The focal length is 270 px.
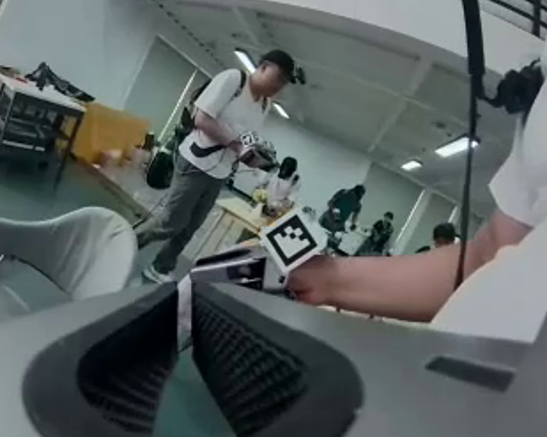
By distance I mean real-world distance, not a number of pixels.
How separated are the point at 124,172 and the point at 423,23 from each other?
4282mm

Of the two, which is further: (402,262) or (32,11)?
(32,11)

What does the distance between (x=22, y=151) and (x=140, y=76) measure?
8.657 feet

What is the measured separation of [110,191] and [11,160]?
112.0 cm

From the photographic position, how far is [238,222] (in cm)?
275.0

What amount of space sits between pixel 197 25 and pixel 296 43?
173.0 centimetres

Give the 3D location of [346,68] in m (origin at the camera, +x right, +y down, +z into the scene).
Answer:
(1.025, -1.848, 3.165)

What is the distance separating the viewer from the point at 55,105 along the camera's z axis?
157.2 cm

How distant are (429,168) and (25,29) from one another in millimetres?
7054

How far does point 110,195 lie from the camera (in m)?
2.512

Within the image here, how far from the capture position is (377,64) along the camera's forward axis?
108.57 inches

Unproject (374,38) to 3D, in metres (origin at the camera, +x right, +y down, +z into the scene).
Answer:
(0.929, -1.415, 1.945)

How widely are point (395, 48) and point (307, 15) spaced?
98.5 cm

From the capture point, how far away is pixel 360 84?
135.39 inches

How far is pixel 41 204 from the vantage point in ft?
5.142

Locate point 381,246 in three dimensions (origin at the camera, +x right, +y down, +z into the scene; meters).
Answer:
(2.224, 0.619, 5.769)

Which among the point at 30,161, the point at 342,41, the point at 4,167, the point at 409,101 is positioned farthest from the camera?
the point at 409,101

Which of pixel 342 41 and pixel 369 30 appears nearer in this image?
pixel 369 30

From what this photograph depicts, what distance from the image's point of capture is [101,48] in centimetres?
270.8

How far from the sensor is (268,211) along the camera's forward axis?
9.886 feet

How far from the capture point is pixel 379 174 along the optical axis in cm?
563.9

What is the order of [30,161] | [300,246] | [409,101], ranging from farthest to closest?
[409,101], [30,161], [300,246]

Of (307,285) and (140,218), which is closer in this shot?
(307,285)
